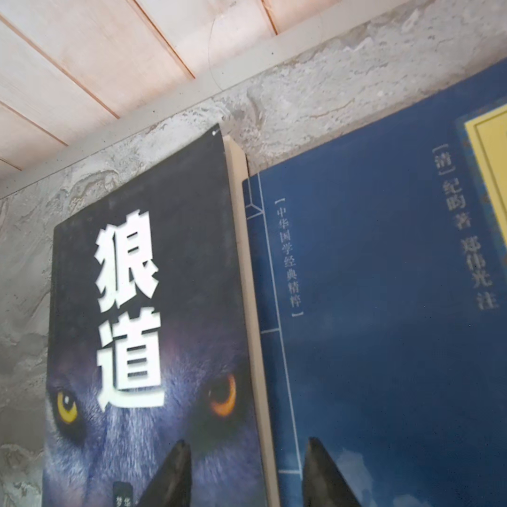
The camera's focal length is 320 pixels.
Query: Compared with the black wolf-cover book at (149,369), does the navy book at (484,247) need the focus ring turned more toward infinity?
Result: No
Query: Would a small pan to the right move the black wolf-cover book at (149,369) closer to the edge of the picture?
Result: Yes
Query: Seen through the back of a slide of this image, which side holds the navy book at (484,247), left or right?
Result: Left
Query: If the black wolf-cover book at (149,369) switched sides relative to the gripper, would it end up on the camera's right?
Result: Yes
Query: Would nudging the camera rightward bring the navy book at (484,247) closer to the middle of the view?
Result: Yes
